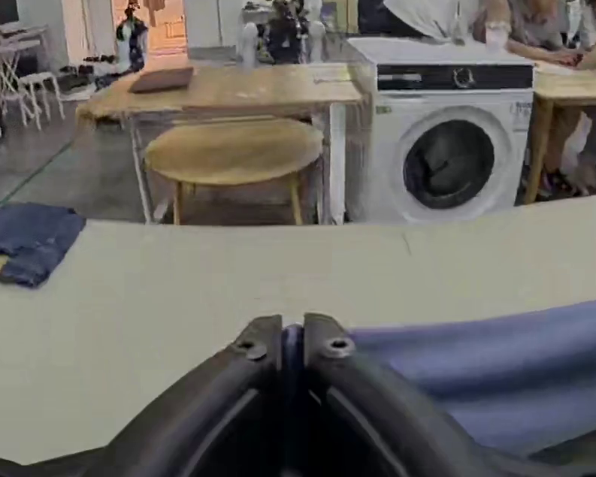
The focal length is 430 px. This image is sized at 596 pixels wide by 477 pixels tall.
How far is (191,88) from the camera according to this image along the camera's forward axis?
1.436 metres

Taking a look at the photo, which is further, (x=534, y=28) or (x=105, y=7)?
(x=105, y=7)

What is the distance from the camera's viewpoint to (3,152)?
2796 mm

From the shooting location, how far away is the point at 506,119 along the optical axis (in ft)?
4.321

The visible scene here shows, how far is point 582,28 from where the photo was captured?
1.875m

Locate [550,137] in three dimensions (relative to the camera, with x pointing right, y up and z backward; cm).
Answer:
(135.9, 46.9, -200.2)

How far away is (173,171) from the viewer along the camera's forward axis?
1.541 meters

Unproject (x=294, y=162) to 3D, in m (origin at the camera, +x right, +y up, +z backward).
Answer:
(-0.011, 0.285, -1.598)

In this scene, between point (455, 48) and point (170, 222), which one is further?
point (170, 222)

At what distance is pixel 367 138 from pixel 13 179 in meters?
2.366

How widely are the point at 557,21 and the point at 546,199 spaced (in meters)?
1.008

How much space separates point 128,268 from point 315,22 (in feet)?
7.403

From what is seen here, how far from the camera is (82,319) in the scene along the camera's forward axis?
26.75 inches

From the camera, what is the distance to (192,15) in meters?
5.302

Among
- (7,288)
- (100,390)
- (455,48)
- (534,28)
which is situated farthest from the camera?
(534,28)

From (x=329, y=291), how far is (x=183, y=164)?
3.420ft

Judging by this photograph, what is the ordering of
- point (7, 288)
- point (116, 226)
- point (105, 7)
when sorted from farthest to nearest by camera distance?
1. point (105, 7)
2. point (116, 226)
3. point (7, 288)

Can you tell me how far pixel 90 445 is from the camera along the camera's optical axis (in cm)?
48.3

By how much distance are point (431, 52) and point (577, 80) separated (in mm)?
708

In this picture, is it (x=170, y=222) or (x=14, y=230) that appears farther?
(x=170, y=222)

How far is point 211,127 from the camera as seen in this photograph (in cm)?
194.0

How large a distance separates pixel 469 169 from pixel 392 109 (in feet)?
1.351

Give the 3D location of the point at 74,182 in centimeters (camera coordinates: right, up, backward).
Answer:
(-136.9, 28.7, -239.3)
